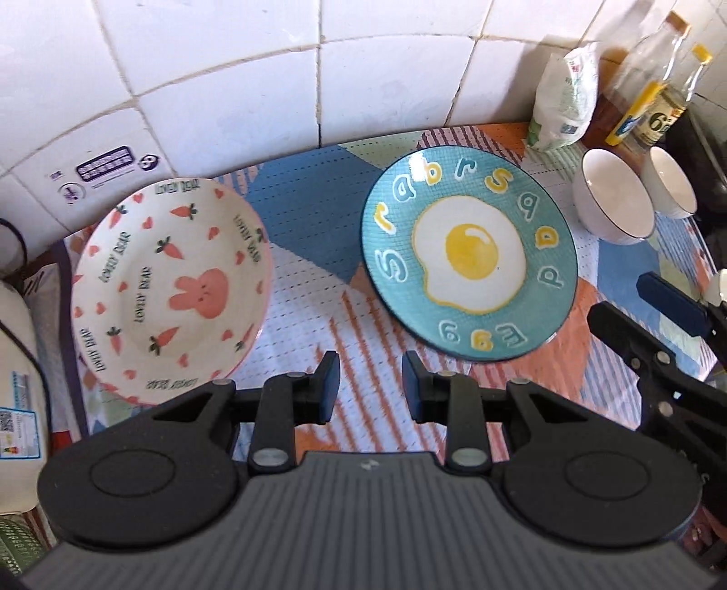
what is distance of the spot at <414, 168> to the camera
about 11.4 inches
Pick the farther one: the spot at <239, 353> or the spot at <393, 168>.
the spot at <393, 168>
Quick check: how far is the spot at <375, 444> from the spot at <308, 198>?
about 8.7 inches
